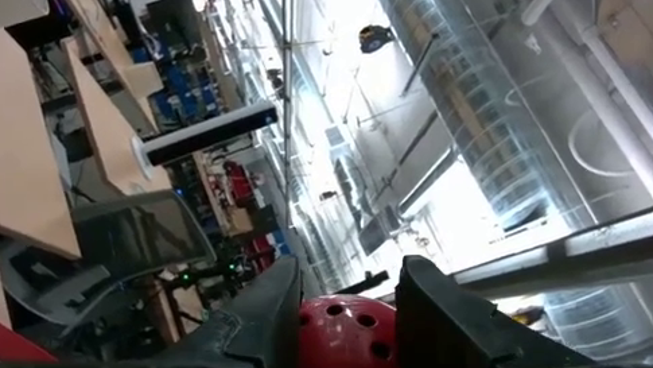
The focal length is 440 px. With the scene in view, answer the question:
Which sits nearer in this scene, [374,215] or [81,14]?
[81,14]

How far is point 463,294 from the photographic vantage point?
3.19 inches

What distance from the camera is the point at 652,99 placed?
1448mm

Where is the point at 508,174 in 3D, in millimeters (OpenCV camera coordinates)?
(1055, -53, 2576)

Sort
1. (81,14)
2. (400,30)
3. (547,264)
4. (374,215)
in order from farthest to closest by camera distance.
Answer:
(374,215)
(400,30)
(81,14)
(547,264)

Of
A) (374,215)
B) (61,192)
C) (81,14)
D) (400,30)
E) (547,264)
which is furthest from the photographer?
(374,215)

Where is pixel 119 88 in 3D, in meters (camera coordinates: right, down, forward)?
(-1.547, -0.712, 3.214)

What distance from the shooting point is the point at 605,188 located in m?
2.279

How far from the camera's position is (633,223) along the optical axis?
1.418 metres

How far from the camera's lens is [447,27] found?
108.73 inches

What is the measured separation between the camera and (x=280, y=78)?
566.9 cm

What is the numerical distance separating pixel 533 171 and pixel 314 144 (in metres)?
3.542

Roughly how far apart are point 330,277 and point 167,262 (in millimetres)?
4030

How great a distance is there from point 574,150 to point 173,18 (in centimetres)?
335.9

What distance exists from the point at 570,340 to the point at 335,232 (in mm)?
3443

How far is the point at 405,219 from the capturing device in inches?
186.11

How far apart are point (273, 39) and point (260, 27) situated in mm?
222

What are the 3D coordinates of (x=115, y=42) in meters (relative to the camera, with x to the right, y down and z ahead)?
(-1.551, -1.036, 3.166)

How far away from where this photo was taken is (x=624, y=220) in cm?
148.4

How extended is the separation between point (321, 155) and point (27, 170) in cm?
473.6

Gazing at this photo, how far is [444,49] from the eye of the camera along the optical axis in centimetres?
276.9

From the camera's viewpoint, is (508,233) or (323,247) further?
(323,247)

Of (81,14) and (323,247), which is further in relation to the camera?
(323,247)
